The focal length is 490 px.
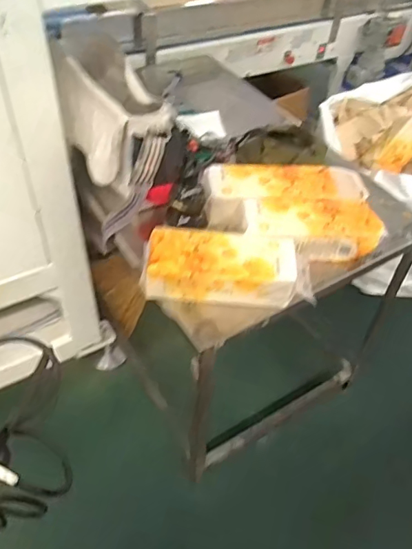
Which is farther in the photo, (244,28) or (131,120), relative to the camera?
(244,28)

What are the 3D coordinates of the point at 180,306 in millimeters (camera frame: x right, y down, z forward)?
(-54, 69, 1067)

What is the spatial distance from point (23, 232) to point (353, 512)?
1.376 m

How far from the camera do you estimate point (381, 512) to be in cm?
158.6

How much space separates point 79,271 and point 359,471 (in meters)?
1.143

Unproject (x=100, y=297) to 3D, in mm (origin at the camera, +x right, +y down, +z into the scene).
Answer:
(-436, 94, 2072)

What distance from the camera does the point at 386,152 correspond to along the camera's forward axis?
2.017m

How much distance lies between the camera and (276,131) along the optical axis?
142.0 centimetres

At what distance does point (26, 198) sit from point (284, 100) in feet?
5.449

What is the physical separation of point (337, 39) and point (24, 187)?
1.773 meters

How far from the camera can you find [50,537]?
1.804 m

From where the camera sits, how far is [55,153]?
1.185 metres

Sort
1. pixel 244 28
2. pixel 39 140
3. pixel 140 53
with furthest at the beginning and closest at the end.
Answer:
pixel 244 28 → pixel 140 53 → pixel 39 140

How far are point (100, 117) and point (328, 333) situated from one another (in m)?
1.457

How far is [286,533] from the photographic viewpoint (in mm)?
1734

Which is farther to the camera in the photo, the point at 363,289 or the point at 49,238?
the point at 363,289

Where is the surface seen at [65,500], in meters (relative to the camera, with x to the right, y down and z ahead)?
(-0.507, 0.815, 1.810)

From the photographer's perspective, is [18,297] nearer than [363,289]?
Yes

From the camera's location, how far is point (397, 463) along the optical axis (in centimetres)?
160.1

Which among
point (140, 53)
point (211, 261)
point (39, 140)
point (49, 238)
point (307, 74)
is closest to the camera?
point (211, 261)

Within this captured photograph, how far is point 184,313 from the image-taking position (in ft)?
3.502

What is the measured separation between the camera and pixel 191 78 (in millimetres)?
1908

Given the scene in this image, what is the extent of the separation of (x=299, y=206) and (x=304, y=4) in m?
1.391
